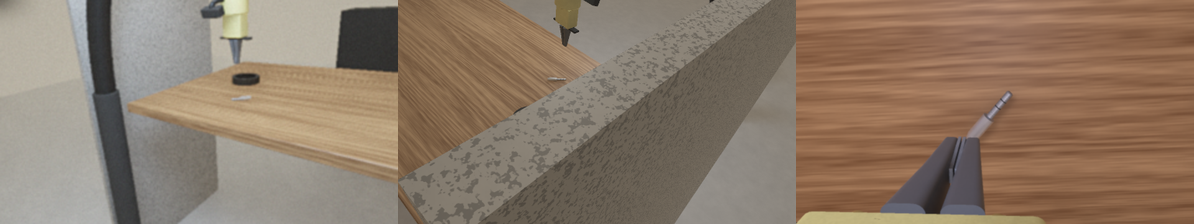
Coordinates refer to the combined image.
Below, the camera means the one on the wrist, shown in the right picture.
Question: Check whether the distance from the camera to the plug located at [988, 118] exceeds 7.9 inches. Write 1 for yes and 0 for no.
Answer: 1

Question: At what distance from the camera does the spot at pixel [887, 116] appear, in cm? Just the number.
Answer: 26.7

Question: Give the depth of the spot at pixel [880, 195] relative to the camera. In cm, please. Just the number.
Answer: 29.9

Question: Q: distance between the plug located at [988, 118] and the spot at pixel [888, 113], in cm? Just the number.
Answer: 9.2

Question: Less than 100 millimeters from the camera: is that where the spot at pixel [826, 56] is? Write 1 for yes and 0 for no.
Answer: 0

